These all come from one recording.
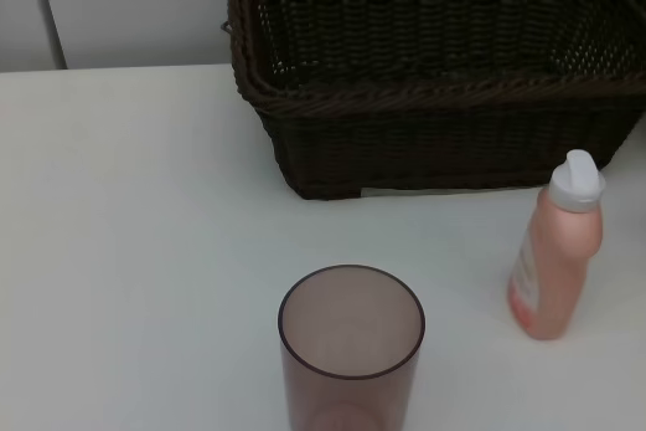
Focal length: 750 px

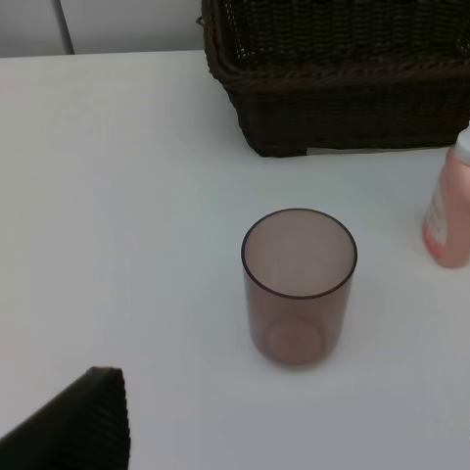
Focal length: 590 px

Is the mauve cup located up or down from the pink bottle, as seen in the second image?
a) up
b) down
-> b
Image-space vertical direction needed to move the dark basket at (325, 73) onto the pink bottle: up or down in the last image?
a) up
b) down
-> b
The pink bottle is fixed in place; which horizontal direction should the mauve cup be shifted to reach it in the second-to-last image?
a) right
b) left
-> a
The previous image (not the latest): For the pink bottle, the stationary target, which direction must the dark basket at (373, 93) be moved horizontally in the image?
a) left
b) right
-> b
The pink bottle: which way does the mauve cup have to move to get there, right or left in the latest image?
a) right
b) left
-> a
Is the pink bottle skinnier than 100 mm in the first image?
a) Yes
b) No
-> a
